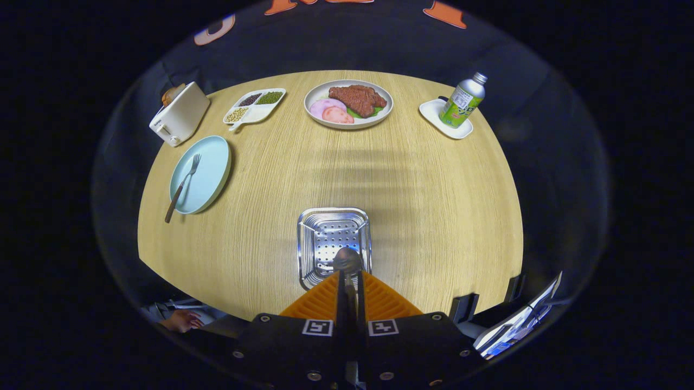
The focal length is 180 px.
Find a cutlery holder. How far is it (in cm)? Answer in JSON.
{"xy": [333, 238], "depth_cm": 26.3}
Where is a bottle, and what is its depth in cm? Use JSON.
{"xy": [462, 100], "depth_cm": 25.9}
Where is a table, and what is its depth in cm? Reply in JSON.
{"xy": [434, 216], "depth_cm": 28.6}
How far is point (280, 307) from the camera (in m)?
0.23
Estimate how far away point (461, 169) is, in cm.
31.8
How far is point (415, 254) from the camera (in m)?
0.27
